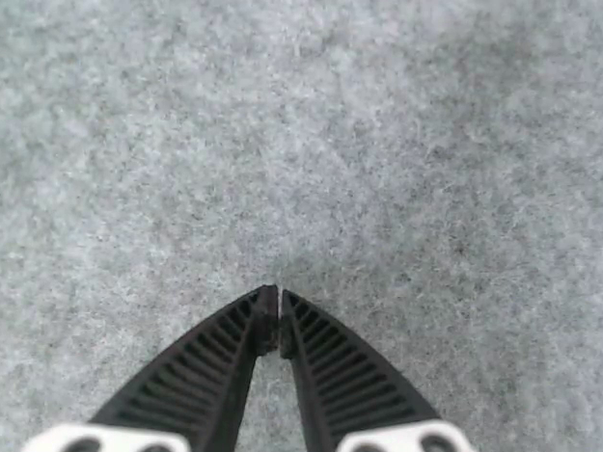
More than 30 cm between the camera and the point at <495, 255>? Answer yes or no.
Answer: No
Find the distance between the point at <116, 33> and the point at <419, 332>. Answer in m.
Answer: It comes to 0.141 m.
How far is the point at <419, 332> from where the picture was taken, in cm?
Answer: 13.7 cm from the camera.
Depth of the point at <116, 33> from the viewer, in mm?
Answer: Estimated at 149 mm.
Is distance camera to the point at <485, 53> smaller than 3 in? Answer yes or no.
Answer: No
